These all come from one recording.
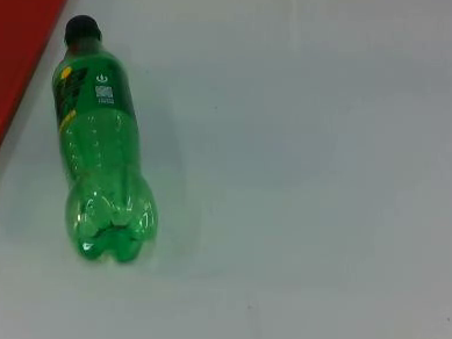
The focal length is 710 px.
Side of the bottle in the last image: left.
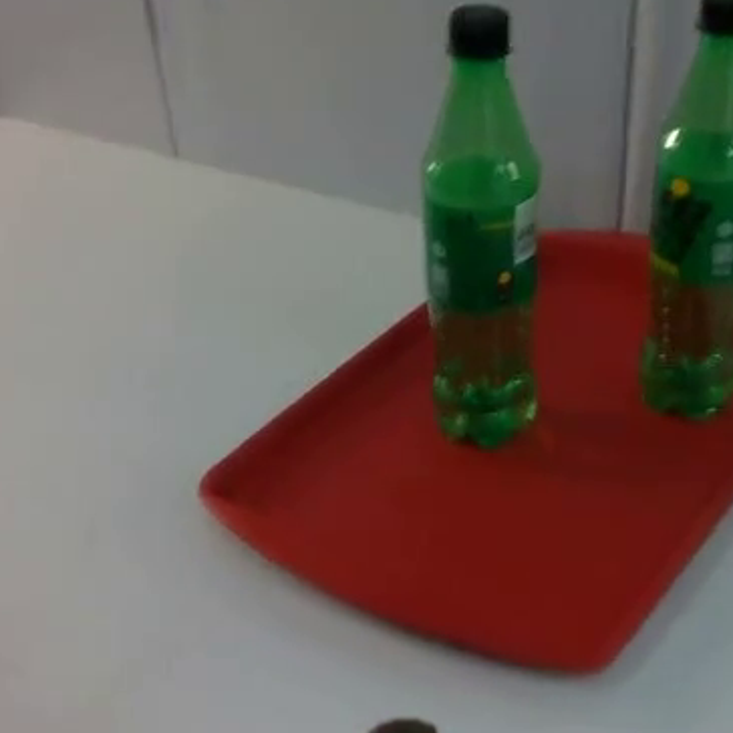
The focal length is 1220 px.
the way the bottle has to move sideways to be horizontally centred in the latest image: left.
